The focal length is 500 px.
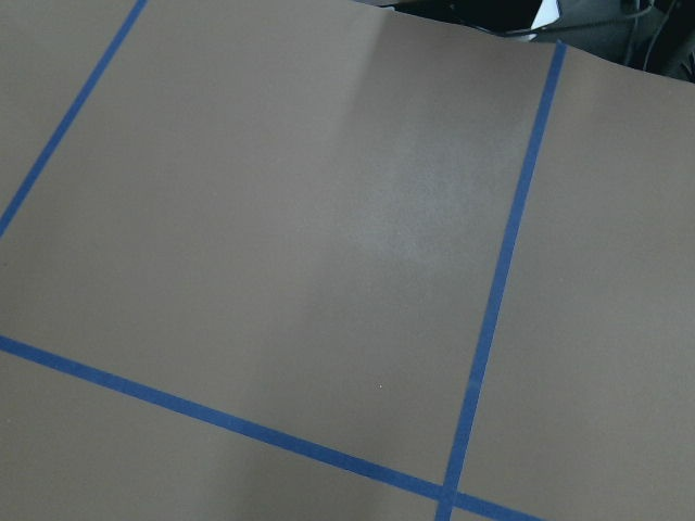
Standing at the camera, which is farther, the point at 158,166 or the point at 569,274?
the point at 158,166

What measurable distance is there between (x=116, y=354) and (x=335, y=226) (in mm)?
186

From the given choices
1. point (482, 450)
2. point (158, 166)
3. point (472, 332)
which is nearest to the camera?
point (482, 450)

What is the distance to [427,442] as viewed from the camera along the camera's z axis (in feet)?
1.129

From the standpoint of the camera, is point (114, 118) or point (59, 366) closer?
point (59, 366)

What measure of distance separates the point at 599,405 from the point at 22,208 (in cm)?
45.9

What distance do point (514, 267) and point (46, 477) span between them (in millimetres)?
362

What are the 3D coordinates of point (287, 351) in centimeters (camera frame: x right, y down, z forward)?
(-4.4, 6.7, 36.2)

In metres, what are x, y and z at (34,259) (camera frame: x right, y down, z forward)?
(-0.241, 0.001, 0.384)

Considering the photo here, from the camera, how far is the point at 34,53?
0.438 meters

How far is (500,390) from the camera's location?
35.3 cm

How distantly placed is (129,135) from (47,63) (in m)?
0.109

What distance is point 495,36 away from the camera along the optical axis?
435 millimetres

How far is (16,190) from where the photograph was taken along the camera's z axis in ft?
1.313

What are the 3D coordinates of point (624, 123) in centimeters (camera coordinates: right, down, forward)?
(22.8, -11.2, 41.1)

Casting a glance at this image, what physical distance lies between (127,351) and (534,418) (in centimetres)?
29.3

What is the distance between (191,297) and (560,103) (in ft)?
1.105

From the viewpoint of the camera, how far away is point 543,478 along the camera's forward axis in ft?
1.105

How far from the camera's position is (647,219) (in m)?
0.387

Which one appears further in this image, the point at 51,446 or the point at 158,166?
the point at 158,166

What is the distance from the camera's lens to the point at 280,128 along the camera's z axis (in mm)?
413

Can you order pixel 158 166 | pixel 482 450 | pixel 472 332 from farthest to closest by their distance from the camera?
1. pixel 158 166
2. pixel 472 332
3. pixel 482 450

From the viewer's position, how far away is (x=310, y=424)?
1.142 feet
